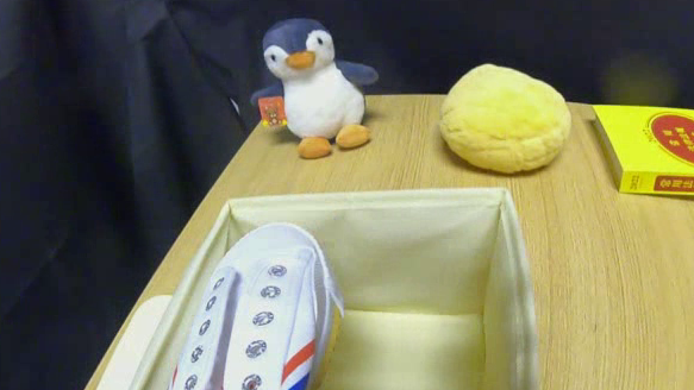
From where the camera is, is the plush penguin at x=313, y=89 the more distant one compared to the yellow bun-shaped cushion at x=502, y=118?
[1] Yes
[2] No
[1] Yes
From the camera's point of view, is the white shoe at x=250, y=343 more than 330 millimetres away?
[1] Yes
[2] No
[2] No
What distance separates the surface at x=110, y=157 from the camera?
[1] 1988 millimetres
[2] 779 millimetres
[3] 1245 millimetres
[2] 779 millimetres
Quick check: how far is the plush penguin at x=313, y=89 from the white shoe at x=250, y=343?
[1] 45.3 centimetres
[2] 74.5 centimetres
[1] 45.3 centimetres
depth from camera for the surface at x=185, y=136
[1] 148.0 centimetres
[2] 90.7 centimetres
[2] 90.7 centimetres
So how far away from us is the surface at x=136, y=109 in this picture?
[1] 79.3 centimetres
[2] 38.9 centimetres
[1] 79.3 centimetres
